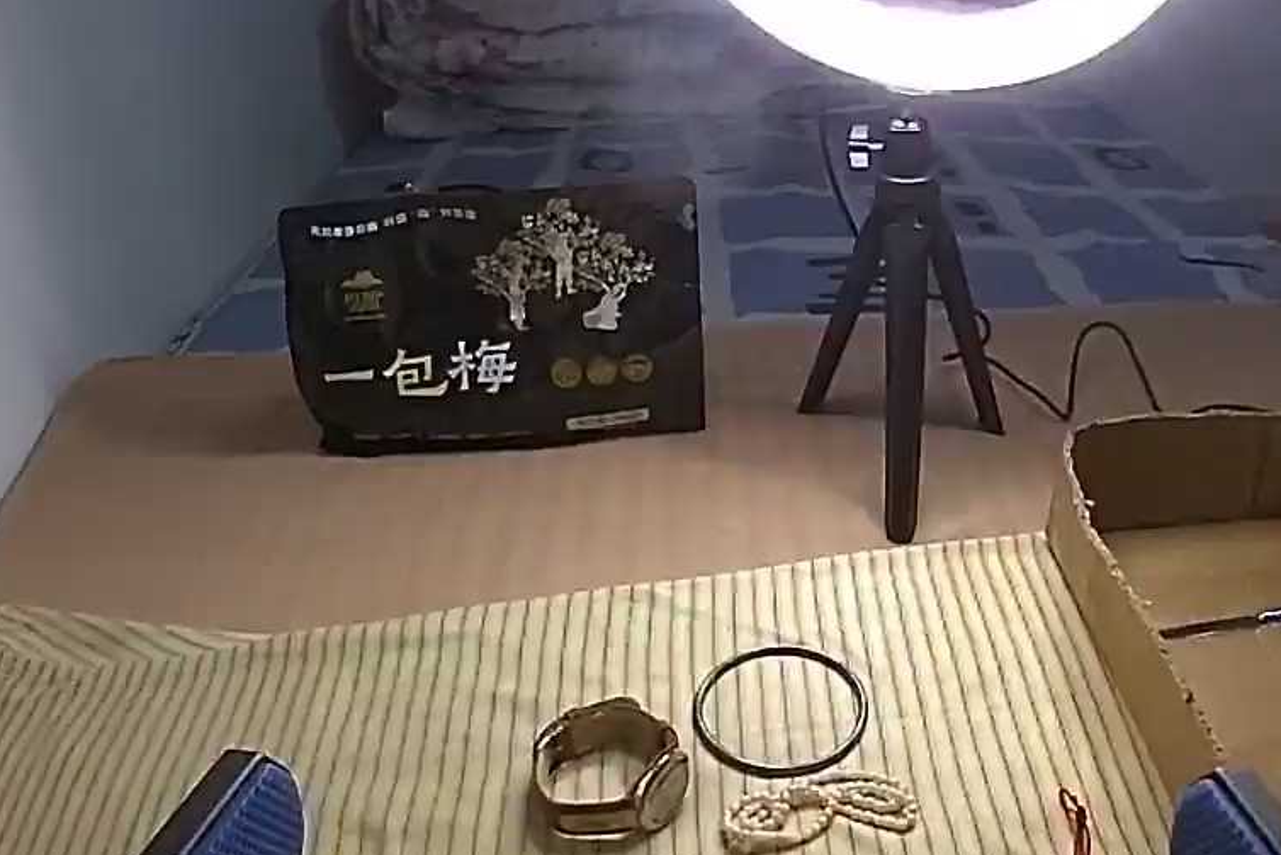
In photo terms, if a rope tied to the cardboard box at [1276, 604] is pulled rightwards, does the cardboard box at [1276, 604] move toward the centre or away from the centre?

Away from the centre

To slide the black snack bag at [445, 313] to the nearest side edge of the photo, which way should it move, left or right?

Left

